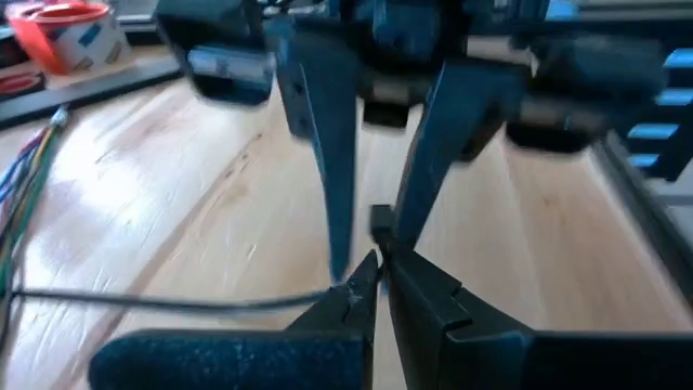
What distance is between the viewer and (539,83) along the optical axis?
0.134 meters

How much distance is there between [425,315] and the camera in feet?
0.220

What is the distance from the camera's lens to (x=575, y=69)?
0.401 feet

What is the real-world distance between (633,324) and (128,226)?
248mm

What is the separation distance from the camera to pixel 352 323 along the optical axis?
0.194 feet

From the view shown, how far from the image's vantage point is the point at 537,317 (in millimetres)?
141

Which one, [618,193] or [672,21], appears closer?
[618,193]

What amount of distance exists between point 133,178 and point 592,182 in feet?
0.955

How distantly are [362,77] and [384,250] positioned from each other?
0.235 feet

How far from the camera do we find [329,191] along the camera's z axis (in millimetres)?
119

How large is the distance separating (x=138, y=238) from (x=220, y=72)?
10.4 cm

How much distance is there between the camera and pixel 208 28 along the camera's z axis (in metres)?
0.137

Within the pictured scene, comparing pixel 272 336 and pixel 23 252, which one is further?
pixel 23 252

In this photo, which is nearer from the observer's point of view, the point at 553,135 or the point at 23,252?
the point at 553,135

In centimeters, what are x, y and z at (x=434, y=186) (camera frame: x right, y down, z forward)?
(2.9, -0.4, 12.0)

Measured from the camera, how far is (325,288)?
158mm

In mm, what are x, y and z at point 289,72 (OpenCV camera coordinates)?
(-22, -46, 129)
